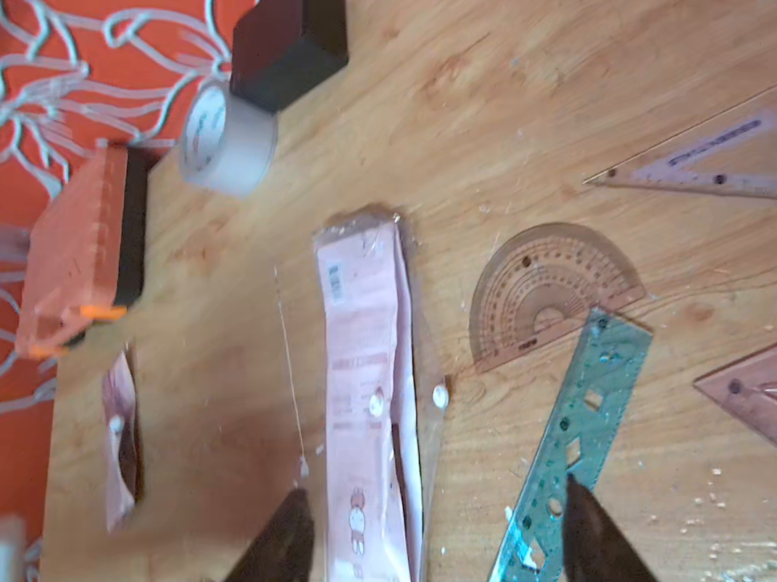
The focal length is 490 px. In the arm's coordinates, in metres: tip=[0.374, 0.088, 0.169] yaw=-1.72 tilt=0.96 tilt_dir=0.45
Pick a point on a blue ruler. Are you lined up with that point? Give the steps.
Blue ruler: at (611, 351)
Spot straight below the gripper: (664, 445)
Error right in the image ≈ -0.019 m
Error up in the image ≈ 0.039 m
Image right, in the arm's axes = (cos(yaw), sin(yaw)) = (cos(-1.72), sin(-1.72)) = (-0.149, -0.989)
Image up, in the arm's axes = (-sin(yaw), cos(yaw)) = (0.989, -0.149)
Move = error right * image right + error up * image up = -0.019 * (-0.149, -0.989) + 0.039 * (0.989, -0.149) = (0.041, 0.013) m
Goal = tip + move = (0.374, 0.088) + (0.041, 0.013) = (0.415, 0.101) m
Length of the move = sqrt(0.041^2 + 0.013^2) = 0.043 m
Lined up (within 0.02 m)? 0.043 >= 0.02, so no
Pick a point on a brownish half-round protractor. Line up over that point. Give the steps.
Brownish half-round protractor: at (558, 270)
Spot straight below the gripper: (664, 445)
Error right in the image ≈ -0.043 m
Error up in the image ≈ 0.077 m
Image right, in the arm's axes = (cos(yaw), sin(yaw)) = (cos(-1.72), sin(-1.72)) = (-0.149, -0.989)
Image up, in the arm's axes = (-sin(yaw), cos(yaw)) = (0.989, -0.149)
Move = error right * image right + error up * image up = -0.043 * (-0.149, -0.989) + 0.077 * (0.989, -0.149) = (0.083, 0.031) m
Goal = tip + move = (0.374, 0.088) + (0.083, 0.031) = (0.457, 0.119) m
Length of the move = sqrt(0.083^2 + 0.031^2) = 0.089 m
Lined up before the move (within 0.02 m)? 0.089 >= 0.02, so no
